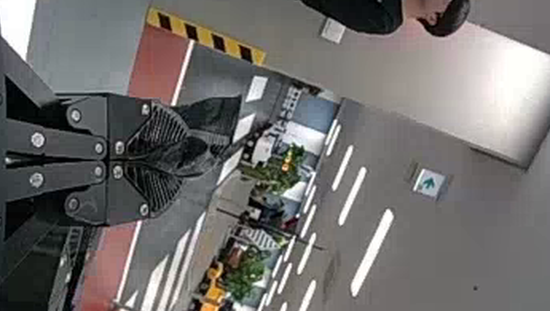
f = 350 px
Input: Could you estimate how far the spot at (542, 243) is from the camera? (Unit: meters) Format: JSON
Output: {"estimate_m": 1.833}
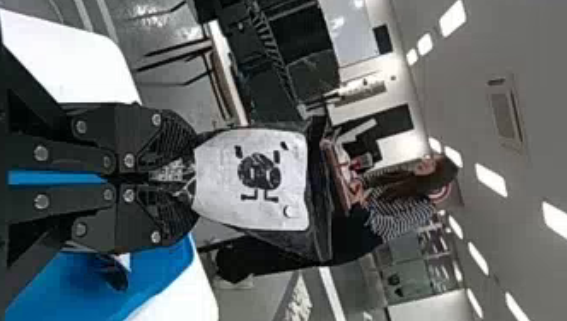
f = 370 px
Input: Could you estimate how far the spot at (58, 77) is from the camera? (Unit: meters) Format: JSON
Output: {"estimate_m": 0.575}
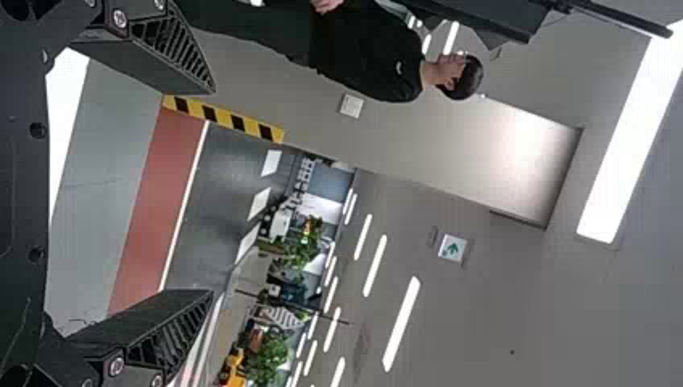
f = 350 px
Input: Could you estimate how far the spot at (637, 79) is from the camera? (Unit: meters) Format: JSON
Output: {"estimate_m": 1.951}
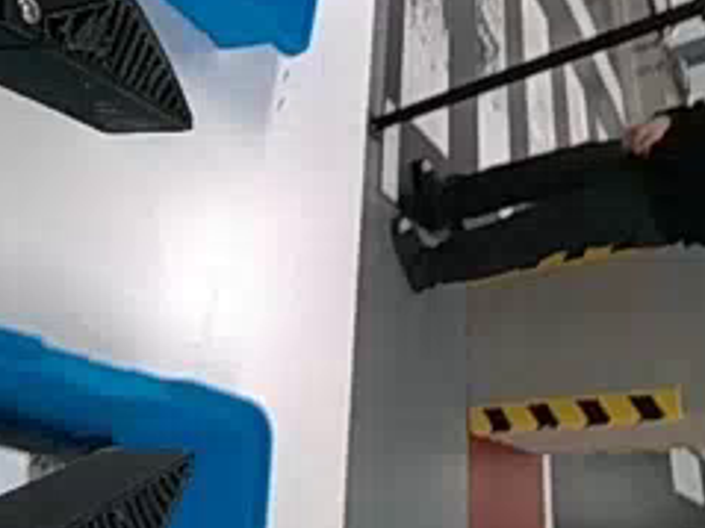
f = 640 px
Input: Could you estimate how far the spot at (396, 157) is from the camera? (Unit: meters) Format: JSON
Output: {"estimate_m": 2.414}
